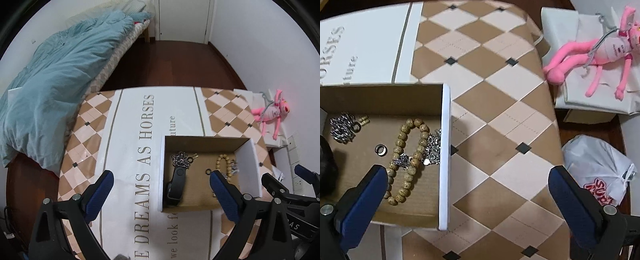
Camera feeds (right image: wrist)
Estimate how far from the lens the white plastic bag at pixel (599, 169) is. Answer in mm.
525 millimeters

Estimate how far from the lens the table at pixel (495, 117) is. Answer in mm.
233 millimeters

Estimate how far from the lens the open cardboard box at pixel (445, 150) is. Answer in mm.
145 millimeters

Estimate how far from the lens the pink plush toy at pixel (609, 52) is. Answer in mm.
533 millimeters

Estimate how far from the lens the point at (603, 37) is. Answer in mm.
536 millimeters

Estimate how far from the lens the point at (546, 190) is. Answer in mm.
209 millimeters

